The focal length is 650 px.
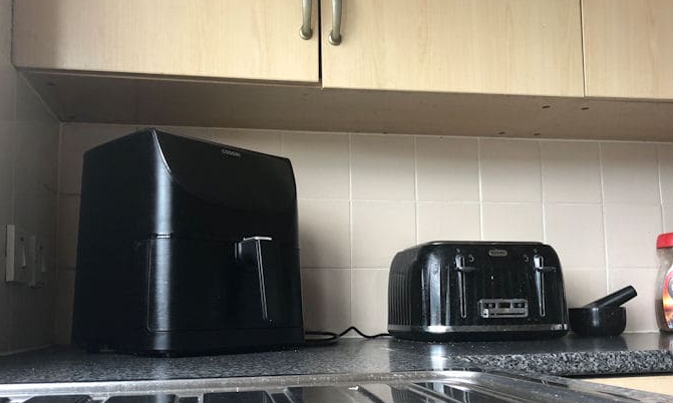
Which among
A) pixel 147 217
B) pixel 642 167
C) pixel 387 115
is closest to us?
pixel 147 217

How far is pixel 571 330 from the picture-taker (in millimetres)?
1231

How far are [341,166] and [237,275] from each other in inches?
19.8

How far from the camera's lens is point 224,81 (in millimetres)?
1041

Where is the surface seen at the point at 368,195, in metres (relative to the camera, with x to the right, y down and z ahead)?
(0.07, -0.01, 1.35)

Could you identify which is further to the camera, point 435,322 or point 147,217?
point 435,322

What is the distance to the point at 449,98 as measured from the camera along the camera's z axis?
1145mm

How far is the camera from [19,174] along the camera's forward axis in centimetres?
100

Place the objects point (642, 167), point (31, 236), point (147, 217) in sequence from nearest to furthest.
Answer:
point (147, 217) < point (31, 236) < point (642, 167)

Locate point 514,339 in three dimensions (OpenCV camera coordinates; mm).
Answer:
(289, 225, 1068)

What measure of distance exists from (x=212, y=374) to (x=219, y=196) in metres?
0.31

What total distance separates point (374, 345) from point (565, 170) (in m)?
0.64

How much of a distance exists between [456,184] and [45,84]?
82 centimetres

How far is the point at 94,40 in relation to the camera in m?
0.98

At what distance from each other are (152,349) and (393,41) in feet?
2.03

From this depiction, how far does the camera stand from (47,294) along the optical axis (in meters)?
1.17

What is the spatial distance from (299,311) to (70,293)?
0.50 m

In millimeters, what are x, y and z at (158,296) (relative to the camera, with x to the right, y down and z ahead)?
(-230, 123, 834)

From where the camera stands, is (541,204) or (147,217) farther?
(541,204)

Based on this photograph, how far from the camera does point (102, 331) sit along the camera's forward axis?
904mm

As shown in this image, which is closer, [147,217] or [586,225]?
[147,217]

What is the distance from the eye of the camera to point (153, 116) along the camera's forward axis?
122 cm

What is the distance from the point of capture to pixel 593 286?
1.42 meters
